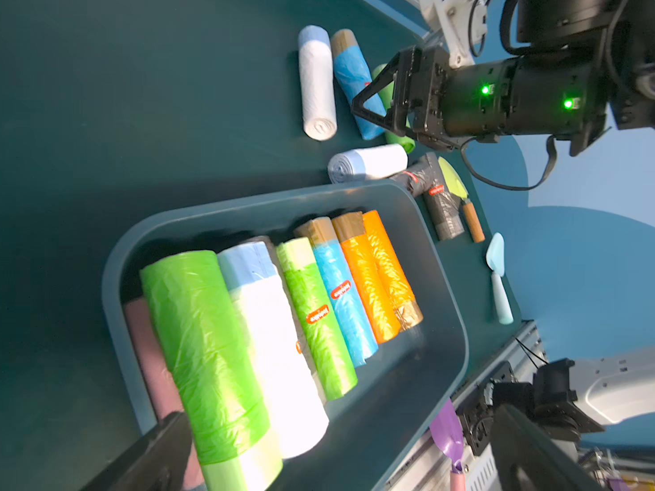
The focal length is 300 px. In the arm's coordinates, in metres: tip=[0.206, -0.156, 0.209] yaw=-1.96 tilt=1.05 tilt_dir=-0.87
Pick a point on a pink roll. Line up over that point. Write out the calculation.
Pink roll: at (163, 393)
Going straight down, the gripper lands at: (218, 401)
Gap right in the picture ≈ -0.022 m
Gap up in the picture ≈ 0.004 m
Picture right, in the arm's axes = (cos(yaw), sin(yaw)) = (cos(-1.96), sin(-1.96)) = (-0.379, -0.925)
Picture up, in the arm's axes = (-sin(yaw), cos(yaw)) = (0.925, -0.379)
Move = gap right · picture right + gap up · picture up = -0.022 · (-0.379, -0.925) + 0.004 · (0.925, -0.379) = (0.012, 0.019) m
Goal = tip + move = (0.206, -0.156) + (0.012, 0.019) = (0.218, -0.137) m
Length of the move = √(0.012² + 0.019²) = 0.022 m
Lined up before moving (within 0.02 m)? 0.022 ≥ 0.02, so no
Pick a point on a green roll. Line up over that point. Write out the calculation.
Green roll: at (312, 303)
Going straight down, the gripper lands at: (218, 401)
Gap right in the picture ≈ 0.088 m
Gap up in the picture ≈ 0.073 m
Picture right, in the arm's axes = (cos(yaw), sin(yaw)) = (cos(-1.96), sin(-1.96)) = (-0.379, -0.925)
Picture up, in the arm's axes = (-sin(yaw), cos(yaw)) = (0.925, -0.379)
Move = gap right · picture right + gap up · picture up = 0.088 · (-0.379, -0.925) + 0.073 · (0.925, -0.379) = (0.034, -0.109) m
Goal = tip + move = (0.206, -0.156) + (0.034, -0.109) = (0.240, -0.265) m
Length of the move = √(0.034² + (-0.109)²) = 0.114 m
Lined up before moving (within 0.02 m)? 0.114 ≥ 0.02, so no
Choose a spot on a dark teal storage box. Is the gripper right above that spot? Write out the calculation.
Dark teal storage box: at (413, 373)
Going straight down, the gripper lands at: (218, 401)
Gap right in the picture ≈ 0.266 m
Gap up in the picture ≈ 0.019 m
Picture right, in the arm's axes = (cos(yaw), sin(yaw)) = (cos(-1.96), sin(-1.96)) = (-0.379, -0.925)
Picture up, in the arm's axes = (-sin(yaw), cos(yaw)) = (0.925, -0.379)
Move = gap right · picture right + gap up · picture up = 0.266 · (-0.379, -0.925) + 0.019 · (0.925, -0.379) = (-0.083, -0.253) m
Goal = tip + move = (0.206, -0.156) + (-0.083, -0.253) = (0.123, -0.409) m
Length of the move = √((-0.083)² + (-0.253)²) = 0.266 m
Lined up (within 0.02 m)? 0.266 ≥ 0.02, so no
